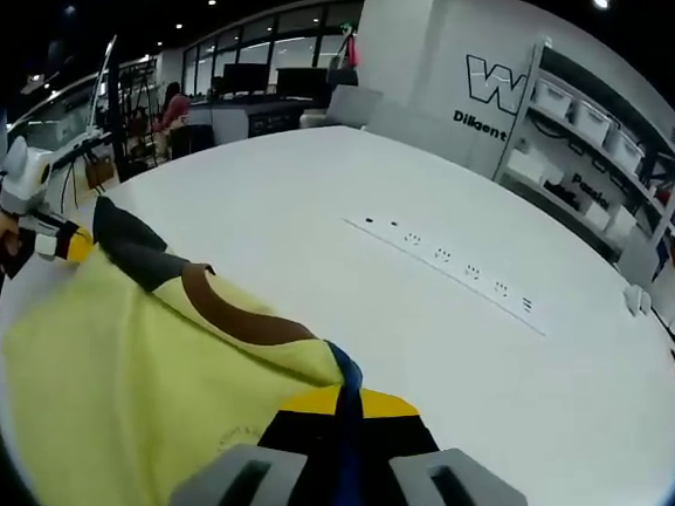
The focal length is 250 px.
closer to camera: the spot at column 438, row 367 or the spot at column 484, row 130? The spot at column 438, row 367, it seems.
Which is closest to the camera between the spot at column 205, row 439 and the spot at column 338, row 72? The spot at column 205, row 439 is in front.
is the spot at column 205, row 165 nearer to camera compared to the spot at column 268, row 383 no
